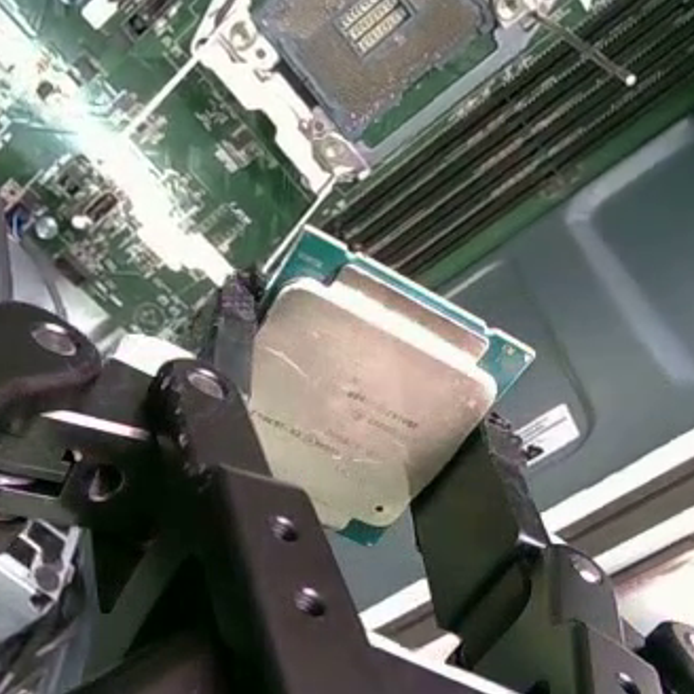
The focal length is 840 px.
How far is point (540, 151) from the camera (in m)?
0.287
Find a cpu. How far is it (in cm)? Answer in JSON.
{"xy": [364, 409], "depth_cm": 14.6}
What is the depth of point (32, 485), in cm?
10.5
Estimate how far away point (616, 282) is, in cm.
25.1
